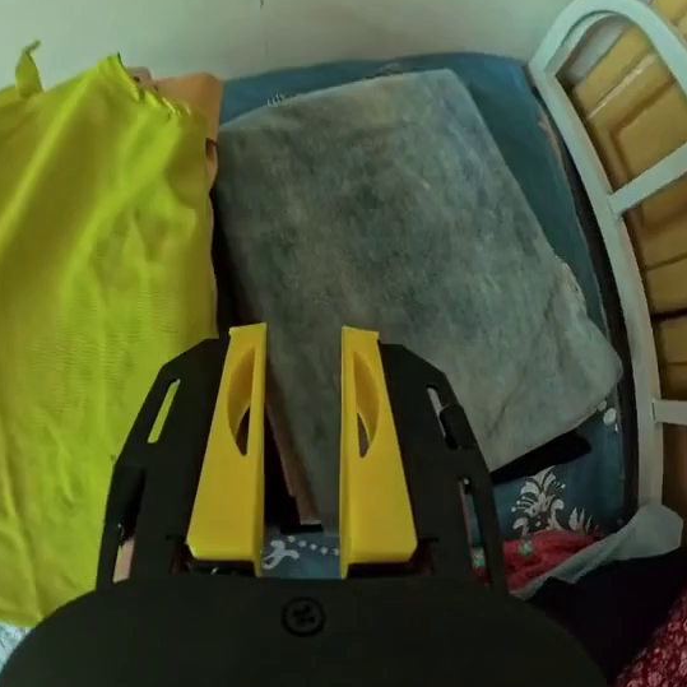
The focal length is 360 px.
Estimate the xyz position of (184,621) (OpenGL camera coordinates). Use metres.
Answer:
(-0.023, -0.042, -0.041)

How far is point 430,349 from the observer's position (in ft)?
1.18

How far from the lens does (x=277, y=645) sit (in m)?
0.04

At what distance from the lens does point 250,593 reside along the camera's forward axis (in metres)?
0.05

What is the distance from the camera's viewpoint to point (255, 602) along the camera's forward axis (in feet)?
0.15

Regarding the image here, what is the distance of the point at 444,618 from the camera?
4.6 cm

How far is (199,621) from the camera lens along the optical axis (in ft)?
0.14

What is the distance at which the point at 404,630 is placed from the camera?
44 millimetres

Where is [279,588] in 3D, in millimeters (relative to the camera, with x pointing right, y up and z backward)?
(-9, -38, -48)

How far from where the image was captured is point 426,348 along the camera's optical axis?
0.36 metres

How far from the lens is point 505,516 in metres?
0.40
